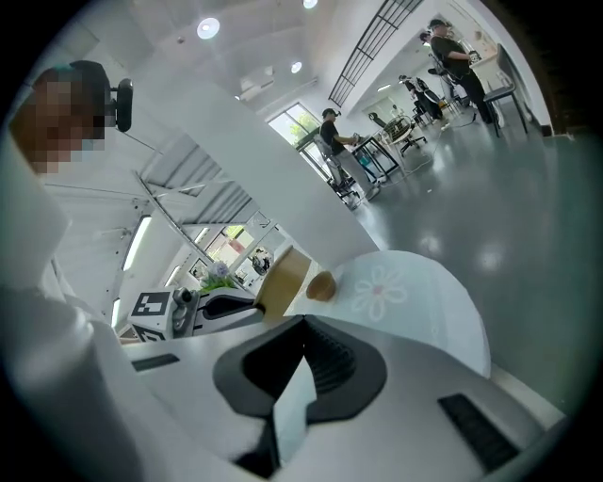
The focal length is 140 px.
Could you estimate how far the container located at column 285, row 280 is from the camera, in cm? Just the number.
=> 19.1
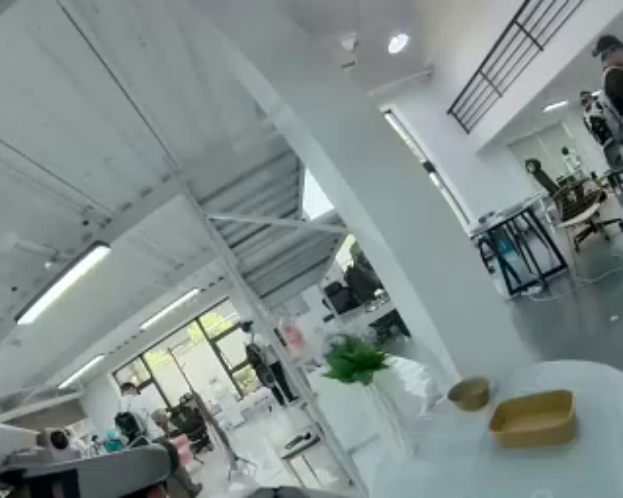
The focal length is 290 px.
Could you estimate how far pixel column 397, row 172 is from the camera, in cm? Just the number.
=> 91.7
